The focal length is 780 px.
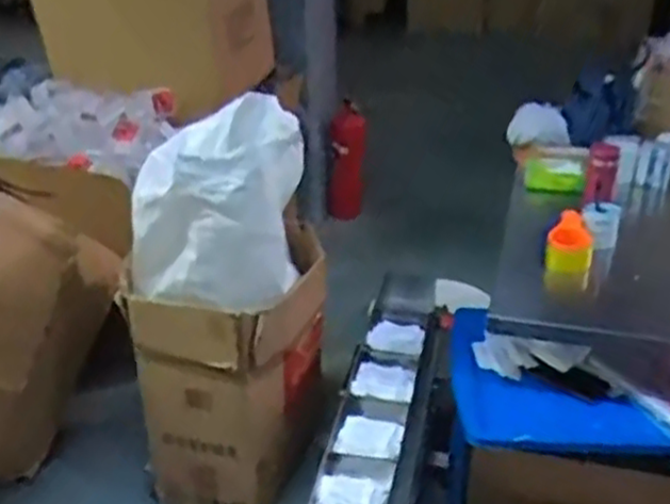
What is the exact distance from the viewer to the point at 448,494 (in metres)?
1.712

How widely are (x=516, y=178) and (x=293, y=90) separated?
101.7 cm

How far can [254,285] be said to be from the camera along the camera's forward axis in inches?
60.23

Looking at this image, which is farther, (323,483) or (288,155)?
(288,155)

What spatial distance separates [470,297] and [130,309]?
41.74 inches

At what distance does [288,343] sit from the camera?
5.168 ft

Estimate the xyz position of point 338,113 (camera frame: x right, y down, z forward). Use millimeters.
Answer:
(12, -504, 2829)

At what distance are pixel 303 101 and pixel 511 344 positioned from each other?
1473 mm

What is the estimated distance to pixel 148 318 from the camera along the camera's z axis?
151.1 cm

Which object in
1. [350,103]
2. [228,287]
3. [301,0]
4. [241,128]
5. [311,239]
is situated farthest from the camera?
[350,103]

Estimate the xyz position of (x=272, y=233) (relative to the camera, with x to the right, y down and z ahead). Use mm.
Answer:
(-121, -35, 1494)

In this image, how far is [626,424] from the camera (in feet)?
4.499

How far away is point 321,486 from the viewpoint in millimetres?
1350

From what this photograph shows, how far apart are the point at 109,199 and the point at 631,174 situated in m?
1.255

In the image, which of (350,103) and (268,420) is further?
(350,103)

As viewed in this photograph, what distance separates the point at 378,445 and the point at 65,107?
4.229 feet

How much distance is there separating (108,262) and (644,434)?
1263 mm

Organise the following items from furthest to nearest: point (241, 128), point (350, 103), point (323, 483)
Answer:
1. point (350, 103)
2. point (241, 128)
3. point (323, 483)

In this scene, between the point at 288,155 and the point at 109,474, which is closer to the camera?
the point at 288,155

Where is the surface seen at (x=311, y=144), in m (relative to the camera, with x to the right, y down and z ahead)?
(-0.086, -0.396, 2.864)

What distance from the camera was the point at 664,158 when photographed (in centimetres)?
175.2

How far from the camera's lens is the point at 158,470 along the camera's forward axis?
5.467 ft

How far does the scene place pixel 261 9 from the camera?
2535mm
